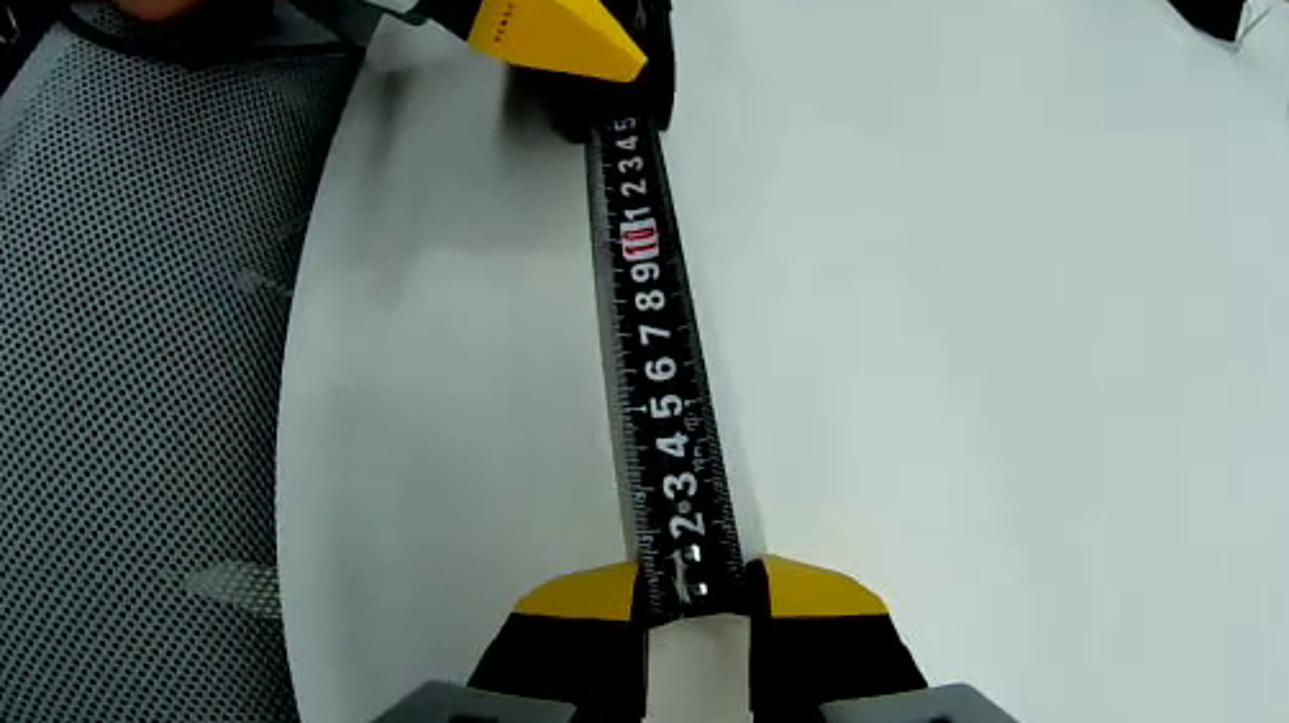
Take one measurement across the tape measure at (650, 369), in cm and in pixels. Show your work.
Actual size ≈ 2.4 cm
Edges: (607, 376), (704, 361)
Apparent size = sqrt((704 - 607)^2 + (376 - 361)^2) = 98 px
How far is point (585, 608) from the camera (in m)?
0.080
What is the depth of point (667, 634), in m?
0.118
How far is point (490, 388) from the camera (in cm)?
14.9
